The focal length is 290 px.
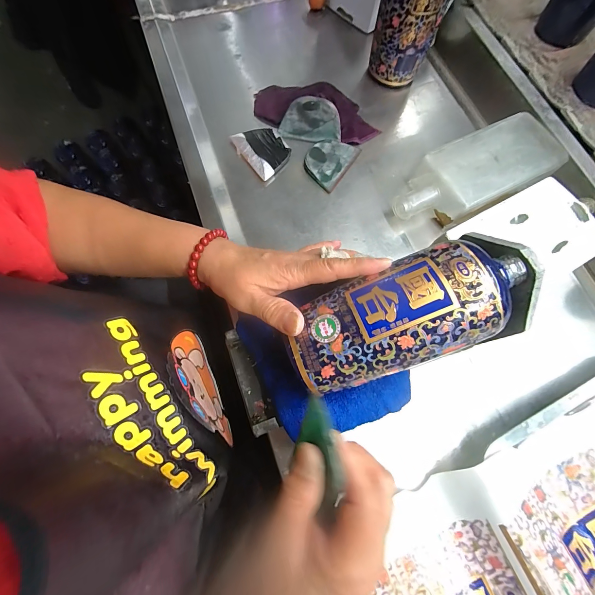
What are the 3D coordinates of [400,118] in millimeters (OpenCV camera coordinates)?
(157, -273, 448)

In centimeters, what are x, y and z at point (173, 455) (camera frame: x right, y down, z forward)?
(-8.4, 10.6, 19.7)

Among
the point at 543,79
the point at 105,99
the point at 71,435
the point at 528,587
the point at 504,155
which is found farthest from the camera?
the point at 105,99

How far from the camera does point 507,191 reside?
350mm

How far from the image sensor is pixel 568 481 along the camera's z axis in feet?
0.95

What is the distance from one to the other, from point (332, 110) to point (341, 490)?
44.1 cm

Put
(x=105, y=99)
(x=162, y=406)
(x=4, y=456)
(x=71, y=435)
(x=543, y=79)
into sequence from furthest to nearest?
(x=105, y=99)
(x=543, y=79)
(x=162, y=406)
(x=71, y=435)
(x=4, y=456)

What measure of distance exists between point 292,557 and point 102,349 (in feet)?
0.57

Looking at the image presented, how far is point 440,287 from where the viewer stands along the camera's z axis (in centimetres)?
20.5

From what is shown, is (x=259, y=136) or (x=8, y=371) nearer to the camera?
(x=8, y=371)

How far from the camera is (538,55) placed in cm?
44.6

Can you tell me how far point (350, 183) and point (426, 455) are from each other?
34.2cm

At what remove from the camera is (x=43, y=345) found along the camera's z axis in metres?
0.17

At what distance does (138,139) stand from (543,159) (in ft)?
3.46

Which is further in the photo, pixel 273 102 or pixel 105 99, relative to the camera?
pixel 105 99

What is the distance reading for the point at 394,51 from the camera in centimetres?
40.8

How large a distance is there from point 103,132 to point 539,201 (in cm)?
117.9

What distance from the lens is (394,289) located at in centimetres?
21.2

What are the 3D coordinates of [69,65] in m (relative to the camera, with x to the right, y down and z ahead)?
(-0.776, -0.787, 0.997)

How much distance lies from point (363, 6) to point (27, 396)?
657 mm

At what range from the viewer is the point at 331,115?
0.41 metres

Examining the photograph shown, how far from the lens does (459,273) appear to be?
0.671 ft

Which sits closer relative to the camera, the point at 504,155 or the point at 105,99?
the point at 504,155
